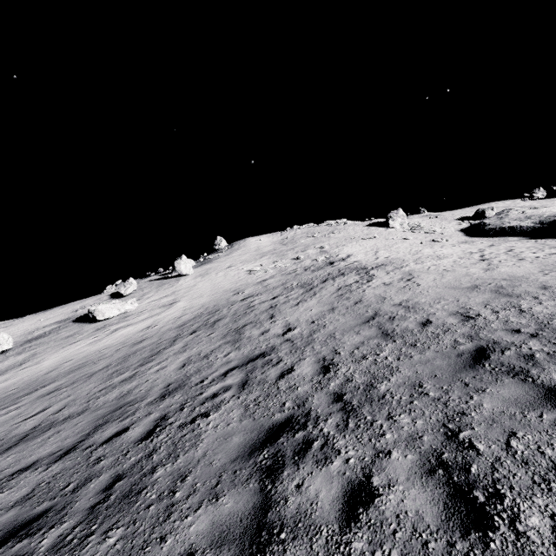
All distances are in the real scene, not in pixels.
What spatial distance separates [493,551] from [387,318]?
23.2 feet

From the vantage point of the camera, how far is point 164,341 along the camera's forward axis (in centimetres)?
1409

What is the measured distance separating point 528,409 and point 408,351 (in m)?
2.83

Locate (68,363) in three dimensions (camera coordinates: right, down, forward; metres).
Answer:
(-11.50, 4.69, 15.24)

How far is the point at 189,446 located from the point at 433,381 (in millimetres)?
4522

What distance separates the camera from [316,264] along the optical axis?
28.2 m

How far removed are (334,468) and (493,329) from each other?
516 centimetres

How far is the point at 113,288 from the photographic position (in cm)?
5566

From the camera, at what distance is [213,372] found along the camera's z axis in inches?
340

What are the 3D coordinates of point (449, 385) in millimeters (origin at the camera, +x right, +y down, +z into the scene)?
(2864, 1791, 4641)

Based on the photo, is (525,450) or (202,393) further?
(202,393)

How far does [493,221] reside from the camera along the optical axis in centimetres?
3566

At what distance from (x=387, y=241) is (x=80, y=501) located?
37.4 m

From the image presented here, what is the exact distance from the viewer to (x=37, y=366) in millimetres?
16281

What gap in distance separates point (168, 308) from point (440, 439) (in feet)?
70.6

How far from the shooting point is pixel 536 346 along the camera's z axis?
16.8 ft

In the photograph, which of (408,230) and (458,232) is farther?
(408,230)

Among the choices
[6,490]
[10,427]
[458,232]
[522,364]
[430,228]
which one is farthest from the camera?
[430,228]

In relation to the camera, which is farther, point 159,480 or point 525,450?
point 159,480

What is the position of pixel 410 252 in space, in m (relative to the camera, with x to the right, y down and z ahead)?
(12.41, -2.40, 26.03)

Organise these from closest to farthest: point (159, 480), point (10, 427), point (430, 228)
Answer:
point (159, 480) → point (10, 427) → point (430, 228)

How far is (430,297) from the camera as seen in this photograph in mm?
10039

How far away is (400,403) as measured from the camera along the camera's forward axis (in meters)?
4.53
